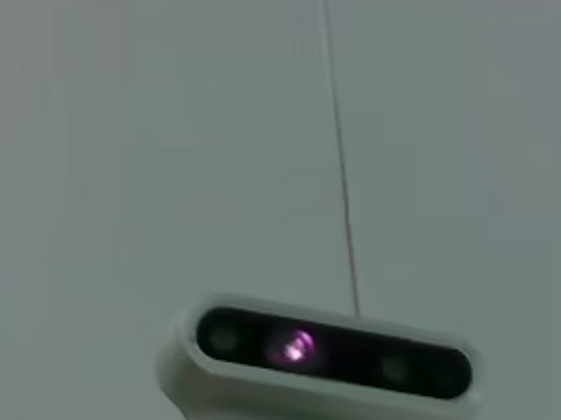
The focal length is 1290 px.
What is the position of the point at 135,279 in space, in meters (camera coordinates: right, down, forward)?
(-0.085, 0.041, 0.757)

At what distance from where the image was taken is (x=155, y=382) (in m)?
0.763

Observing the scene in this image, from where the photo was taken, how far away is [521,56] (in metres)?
0.760

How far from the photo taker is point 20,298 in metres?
0.753

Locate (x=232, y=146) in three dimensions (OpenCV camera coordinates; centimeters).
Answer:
(-2.8, -3.6, 75.4)

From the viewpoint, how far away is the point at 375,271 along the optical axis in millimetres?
767

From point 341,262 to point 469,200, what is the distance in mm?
84

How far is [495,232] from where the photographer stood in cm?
77.0

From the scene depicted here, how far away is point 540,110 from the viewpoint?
0.764m

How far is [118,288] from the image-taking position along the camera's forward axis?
2.483 ft

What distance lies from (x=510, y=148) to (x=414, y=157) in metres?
0.057

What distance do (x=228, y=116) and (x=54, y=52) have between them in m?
0.103

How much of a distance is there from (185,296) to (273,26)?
0.163 m

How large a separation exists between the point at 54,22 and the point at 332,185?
0.598 feet

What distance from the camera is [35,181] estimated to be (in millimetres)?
749

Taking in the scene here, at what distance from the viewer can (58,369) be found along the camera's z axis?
29.83 inches

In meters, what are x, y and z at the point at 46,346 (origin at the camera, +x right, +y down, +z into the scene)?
(-0.137, 0.080, 0.756)

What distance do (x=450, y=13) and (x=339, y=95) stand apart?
0.257 feet
